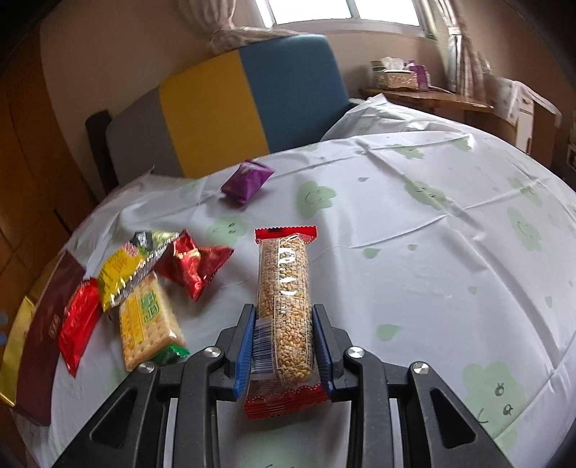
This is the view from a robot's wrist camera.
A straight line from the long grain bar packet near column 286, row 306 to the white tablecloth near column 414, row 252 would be 0.11 m long.
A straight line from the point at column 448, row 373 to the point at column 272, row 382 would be 0.09 m long.
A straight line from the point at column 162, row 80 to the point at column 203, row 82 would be 0.42 m long.
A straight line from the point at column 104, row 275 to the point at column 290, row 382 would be 0.19 m long.
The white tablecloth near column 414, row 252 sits 0.15 m from the camera.
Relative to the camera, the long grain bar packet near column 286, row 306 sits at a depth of 0.11 m.
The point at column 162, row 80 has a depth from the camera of 0.78 m.
